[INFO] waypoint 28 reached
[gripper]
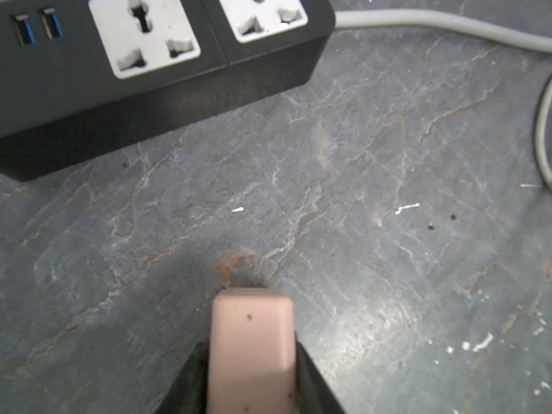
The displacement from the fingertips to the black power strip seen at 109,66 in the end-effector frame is 5.1 centimetres to the left, 9.2 centimetres up and 4.3 centimetres forward.
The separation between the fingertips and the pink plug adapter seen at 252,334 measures 2.5 centimetres.
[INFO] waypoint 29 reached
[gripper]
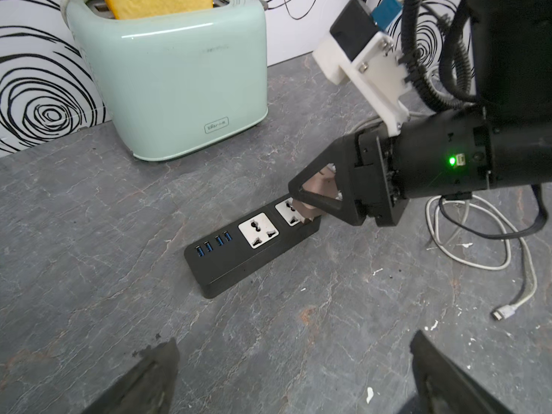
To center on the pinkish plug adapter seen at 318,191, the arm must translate right.
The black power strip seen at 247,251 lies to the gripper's left.
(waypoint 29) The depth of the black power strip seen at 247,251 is 26.1 centimetres.
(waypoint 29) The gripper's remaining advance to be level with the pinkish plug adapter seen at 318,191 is 15.0 centimetres.
